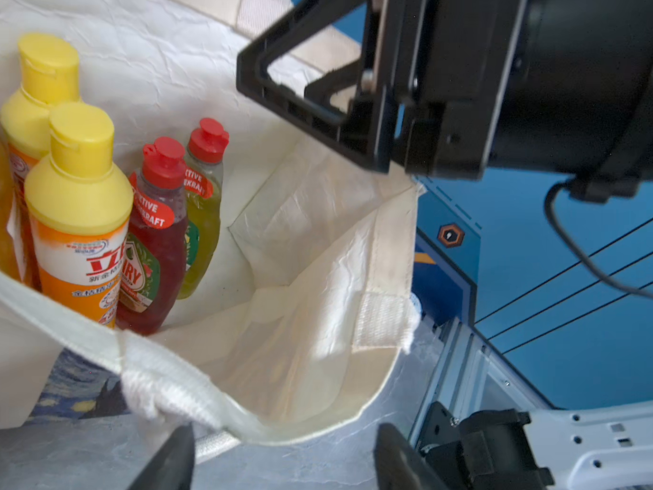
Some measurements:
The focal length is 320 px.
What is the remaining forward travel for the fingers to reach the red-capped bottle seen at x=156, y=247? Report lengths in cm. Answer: about 17.6 cm
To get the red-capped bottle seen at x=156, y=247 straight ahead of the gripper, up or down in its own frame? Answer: down
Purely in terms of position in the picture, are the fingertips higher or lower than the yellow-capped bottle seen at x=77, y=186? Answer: lower
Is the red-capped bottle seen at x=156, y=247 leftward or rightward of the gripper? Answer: left
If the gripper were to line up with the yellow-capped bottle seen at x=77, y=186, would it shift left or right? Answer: left
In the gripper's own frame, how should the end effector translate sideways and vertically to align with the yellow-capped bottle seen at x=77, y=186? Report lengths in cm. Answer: left by 11.3 cm, up by 4.4 cm
